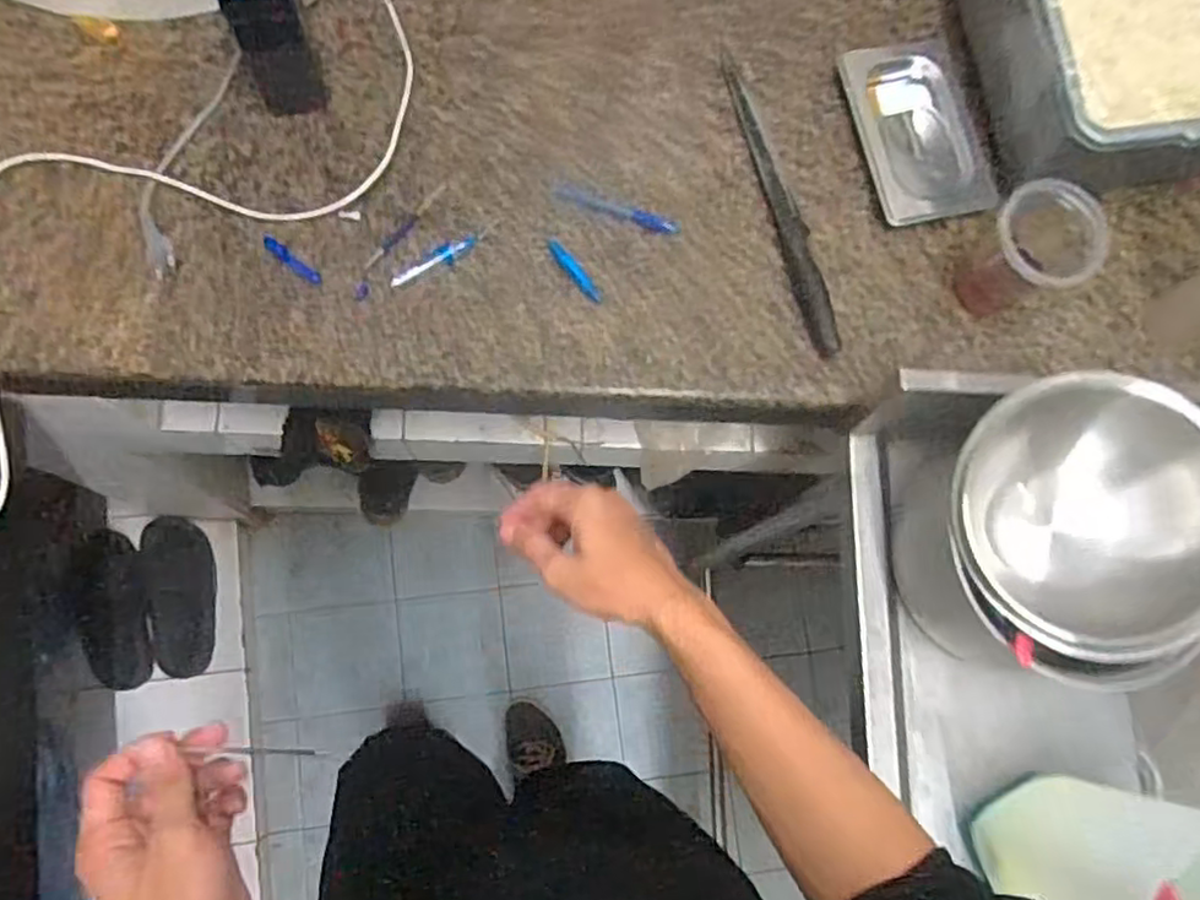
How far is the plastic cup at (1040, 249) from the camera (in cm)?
68.2
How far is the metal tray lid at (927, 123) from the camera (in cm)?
73.8
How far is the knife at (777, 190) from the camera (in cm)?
72.1
